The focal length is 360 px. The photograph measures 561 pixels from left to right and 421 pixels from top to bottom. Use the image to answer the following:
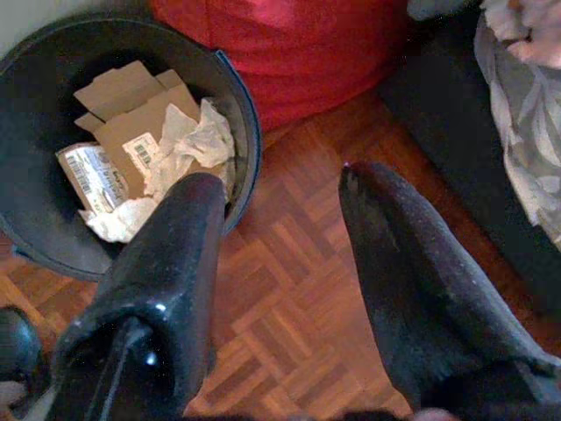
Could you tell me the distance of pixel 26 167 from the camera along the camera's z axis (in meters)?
0.430

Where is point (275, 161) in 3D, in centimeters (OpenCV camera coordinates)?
(-0.9, -8.6, 67.5)

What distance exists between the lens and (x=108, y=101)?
0.483 m

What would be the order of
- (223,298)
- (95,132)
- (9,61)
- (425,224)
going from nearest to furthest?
(425,224) → (9,61) → (95,132) → (223,298)

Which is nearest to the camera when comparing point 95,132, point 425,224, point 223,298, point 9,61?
point 425,224

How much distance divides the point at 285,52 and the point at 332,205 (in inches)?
12.78

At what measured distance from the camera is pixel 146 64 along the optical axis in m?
0.470

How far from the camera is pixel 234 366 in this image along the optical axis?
26.21 inches

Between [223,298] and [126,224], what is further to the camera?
[223,298]

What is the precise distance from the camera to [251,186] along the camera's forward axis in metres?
0.448

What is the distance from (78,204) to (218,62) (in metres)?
0.272

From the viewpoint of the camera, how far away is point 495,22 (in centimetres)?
34.0

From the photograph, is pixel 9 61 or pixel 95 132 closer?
pixel 9 61

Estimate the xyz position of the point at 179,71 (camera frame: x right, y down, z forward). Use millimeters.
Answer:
(-136, -181, 473)

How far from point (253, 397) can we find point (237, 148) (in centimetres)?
47.7

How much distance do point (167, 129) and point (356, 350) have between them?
0.521 meters

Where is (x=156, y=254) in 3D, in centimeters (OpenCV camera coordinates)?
(-2.1, 0.8, 6.1)

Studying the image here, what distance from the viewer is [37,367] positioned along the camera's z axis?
0.607m

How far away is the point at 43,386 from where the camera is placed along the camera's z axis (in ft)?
2.009

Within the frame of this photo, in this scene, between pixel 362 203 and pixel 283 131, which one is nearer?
pixel 362 203

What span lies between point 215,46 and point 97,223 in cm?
26.6

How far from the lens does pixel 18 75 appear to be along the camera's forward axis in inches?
15.13

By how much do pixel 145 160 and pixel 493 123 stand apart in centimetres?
47.2
